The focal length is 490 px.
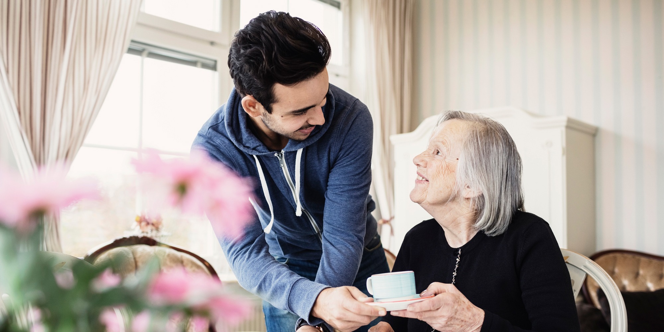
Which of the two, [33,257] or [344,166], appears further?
[344,166]

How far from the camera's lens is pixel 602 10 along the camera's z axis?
3.56 metres

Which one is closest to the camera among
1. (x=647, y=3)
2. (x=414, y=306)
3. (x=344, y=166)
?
(x=414, y=306)

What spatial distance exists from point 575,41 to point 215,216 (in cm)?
396

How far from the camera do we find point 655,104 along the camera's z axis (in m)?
3.29

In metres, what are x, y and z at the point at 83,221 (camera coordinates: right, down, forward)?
(-0.21, 0.05, 0.41)

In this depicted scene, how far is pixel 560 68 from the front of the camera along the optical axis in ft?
12.2

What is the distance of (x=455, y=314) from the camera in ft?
3.59

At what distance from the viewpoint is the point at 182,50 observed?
10.3ft

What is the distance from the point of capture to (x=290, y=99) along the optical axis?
4.11 feet

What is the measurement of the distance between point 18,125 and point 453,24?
3461mm

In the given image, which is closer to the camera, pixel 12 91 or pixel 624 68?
pixel 12 91

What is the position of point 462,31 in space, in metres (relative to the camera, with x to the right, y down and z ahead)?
(1.15, -1.18, 4.33)

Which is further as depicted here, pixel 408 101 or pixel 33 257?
pixel 408 101

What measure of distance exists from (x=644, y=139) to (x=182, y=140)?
10.1 ft

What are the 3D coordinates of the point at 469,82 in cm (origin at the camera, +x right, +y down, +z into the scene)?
(118, -72, 425)

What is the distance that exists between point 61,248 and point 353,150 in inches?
69.7

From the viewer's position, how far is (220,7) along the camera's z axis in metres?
3.40

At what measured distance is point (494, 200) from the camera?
54.2 inches

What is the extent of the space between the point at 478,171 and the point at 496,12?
3.16 m

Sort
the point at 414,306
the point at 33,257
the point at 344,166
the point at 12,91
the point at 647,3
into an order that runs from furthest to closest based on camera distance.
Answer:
the point at 647,3 → the point at 12,91 → the point at 344,166 → the point at 414,306 → the point at 33,257

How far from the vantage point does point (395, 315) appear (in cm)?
107

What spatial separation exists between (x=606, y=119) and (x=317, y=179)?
2.80 m
